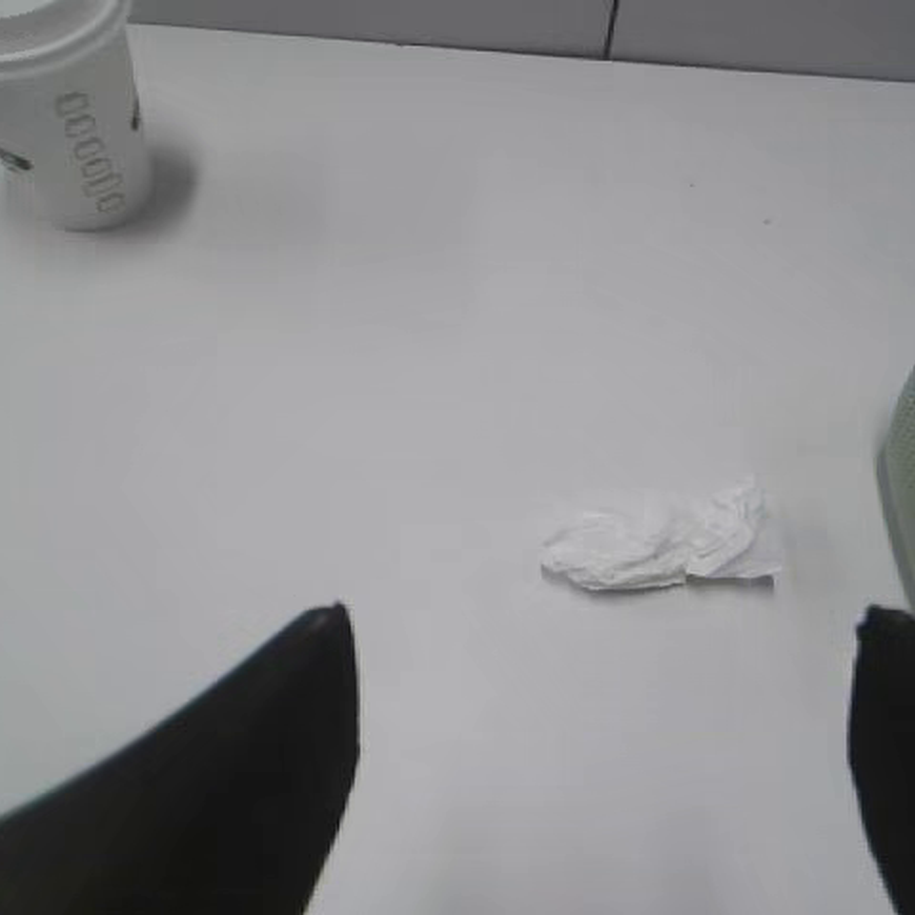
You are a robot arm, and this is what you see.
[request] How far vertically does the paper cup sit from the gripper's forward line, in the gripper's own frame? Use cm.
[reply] 6.4 up
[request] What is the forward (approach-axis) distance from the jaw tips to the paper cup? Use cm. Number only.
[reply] 30.2
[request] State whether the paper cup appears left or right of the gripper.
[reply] left
